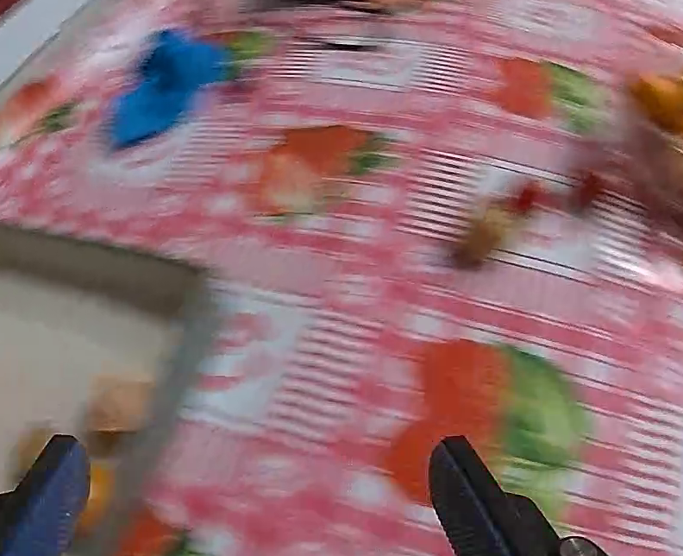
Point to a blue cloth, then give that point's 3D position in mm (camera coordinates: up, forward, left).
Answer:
(166,82), at (145, 356, 124)

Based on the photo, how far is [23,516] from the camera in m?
0.072

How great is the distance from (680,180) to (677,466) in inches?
5.70

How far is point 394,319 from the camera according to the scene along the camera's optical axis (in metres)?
0.238

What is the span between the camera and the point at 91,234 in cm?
29.1

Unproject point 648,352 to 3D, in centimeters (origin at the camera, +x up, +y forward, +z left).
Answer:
(-3.2, 21.6, -14.4)

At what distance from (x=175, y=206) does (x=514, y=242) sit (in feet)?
0.618

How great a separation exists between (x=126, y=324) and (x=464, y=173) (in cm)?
19.8

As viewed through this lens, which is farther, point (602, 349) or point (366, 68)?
point (366, 68)

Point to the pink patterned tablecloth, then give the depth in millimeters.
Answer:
(426, 272), 252 millimeters

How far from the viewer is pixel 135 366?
232 millimetres

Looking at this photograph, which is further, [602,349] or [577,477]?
[602,349]

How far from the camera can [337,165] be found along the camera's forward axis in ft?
0.989

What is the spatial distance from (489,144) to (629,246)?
3.99 inches

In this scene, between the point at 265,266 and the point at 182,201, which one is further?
the point at 182,201

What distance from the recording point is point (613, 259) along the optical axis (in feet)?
0.811

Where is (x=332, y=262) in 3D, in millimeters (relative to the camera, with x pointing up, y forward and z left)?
(7, 259, 4)

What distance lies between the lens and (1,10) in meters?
1.345

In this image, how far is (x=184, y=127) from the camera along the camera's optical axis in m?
0.341
